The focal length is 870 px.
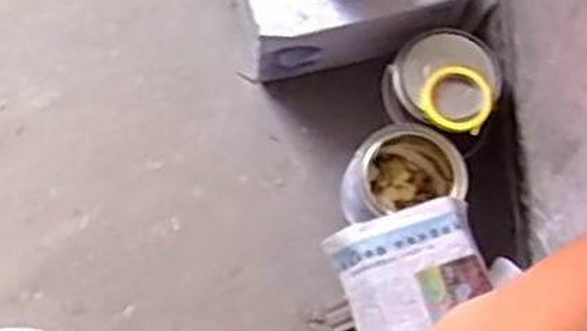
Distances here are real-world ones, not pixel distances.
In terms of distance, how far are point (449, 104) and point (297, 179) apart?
0.267 meters

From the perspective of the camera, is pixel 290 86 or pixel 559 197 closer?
pixel 559 197

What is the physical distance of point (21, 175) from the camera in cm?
135.6

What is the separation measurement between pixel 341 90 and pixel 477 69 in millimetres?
233

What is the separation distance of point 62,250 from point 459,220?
0.604 m

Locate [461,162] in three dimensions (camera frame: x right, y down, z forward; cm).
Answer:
(24.8, -0.4, 129.9)

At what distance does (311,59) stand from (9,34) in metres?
0.512

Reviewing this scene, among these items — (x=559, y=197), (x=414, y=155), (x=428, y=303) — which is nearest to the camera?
(x=428, y=303)

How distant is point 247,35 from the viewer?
1.480 metres

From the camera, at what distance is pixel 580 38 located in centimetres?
110.0

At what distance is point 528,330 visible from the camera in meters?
0.352

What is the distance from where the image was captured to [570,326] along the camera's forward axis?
1.153ft

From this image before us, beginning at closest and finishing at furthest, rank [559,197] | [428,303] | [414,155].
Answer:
[428,303], [559,197], [414,155]

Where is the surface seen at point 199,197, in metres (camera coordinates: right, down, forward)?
(-0.149, 0.051, 1.365)

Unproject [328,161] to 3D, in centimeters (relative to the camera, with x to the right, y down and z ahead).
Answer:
(5.6, -0.7, 140.3)

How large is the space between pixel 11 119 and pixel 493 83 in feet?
2.474

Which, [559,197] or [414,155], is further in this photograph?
[414,155]

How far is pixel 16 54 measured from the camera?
1.434 meters

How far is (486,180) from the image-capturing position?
1.378m

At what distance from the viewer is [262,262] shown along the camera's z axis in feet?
4.414

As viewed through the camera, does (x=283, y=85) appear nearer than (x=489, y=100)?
No

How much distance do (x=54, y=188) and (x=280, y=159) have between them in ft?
1.184

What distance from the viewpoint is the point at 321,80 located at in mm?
1429
